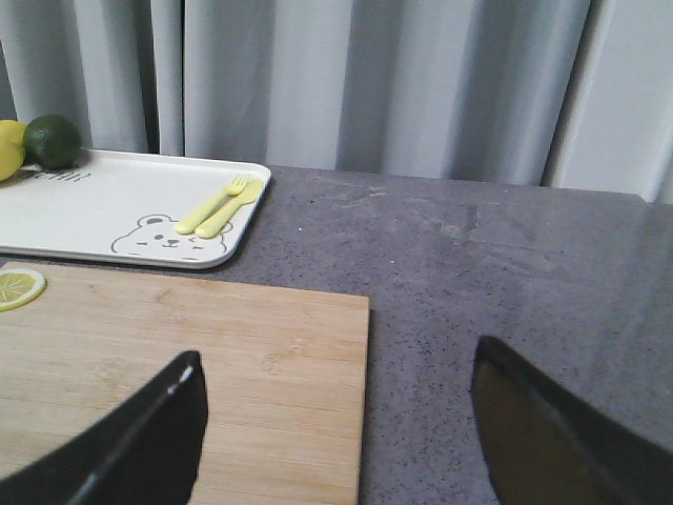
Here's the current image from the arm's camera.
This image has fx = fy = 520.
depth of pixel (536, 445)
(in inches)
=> 3.3 in.
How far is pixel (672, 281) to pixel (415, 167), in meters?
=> 0.357 m.
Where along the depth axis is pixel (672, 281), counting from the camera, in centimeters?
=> 53.7 cm.
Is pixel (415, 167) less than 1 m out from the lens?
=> Yes.
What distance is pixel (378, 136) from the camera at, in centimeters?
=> 76.5 cm.
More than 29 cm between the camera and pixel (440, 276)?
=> Yes.
